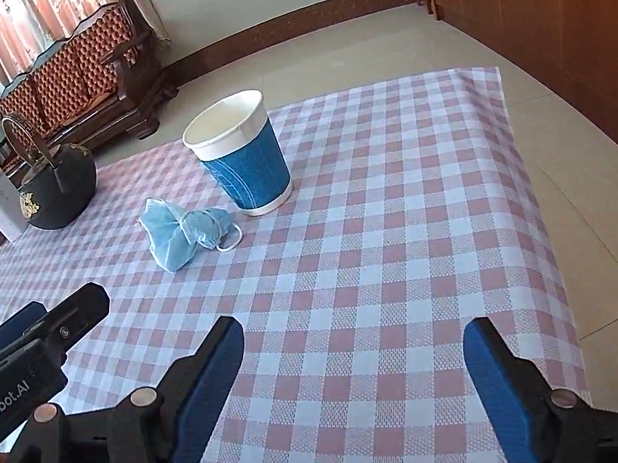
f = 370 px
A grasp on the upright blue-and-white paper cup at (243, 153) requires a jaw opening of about 2.3 inches.
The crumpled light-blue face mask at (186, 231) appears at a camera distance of 10.4 inches.
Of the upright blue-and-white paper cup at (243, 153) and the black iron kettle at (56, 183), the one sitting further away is the black iron kettle.
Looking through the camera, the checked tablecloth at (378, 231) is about 9.9 inches away.
